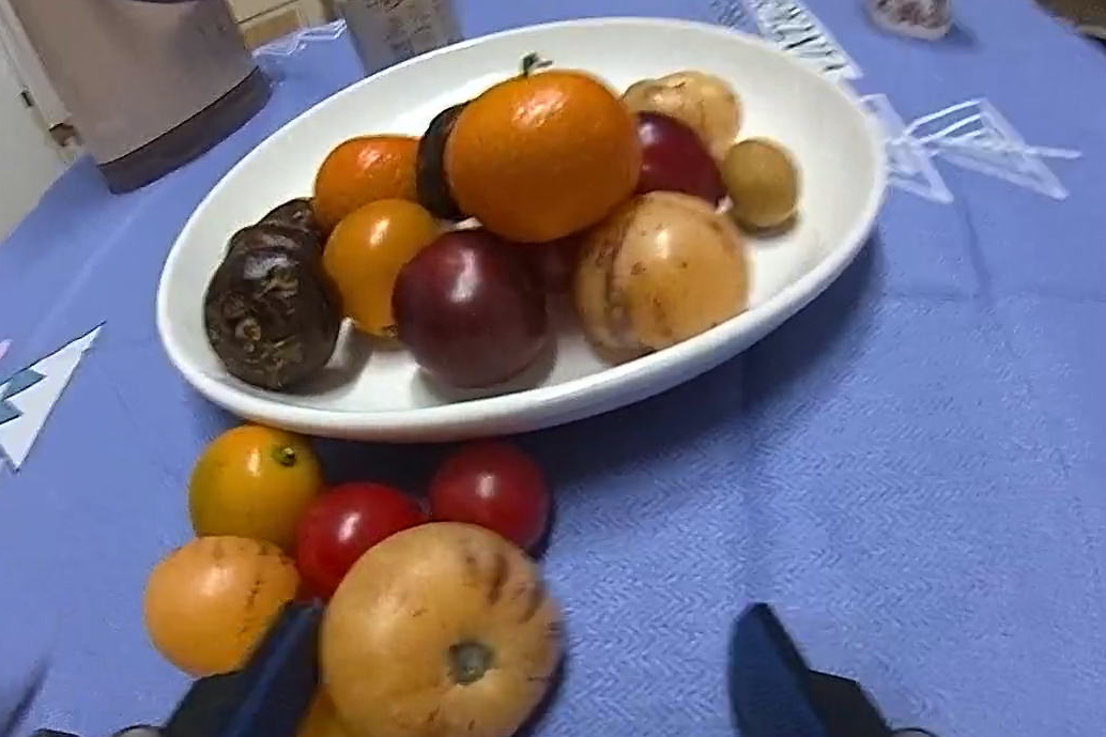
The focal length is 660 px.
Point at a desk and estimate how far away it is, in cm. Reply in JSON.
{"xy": [1017, 492], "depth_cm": 12.7}
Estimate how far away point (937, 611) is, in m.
0.118
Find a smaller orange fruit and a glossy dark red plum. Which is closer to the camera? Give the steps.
Smaller orange fruit: at (381, 264), depth ~ 17.1 cm
Glossy dark red plum: at (472, 321), depth ~ 14.9 cm
Comparison: 14.9 < 17.1
Answer: glossy dark red plum
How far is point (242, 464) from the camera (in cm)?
14.3
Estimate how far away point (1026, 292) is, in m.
0.160
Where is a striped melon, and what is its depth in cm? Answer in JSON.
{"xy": [442, 644], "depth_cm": 10.9}
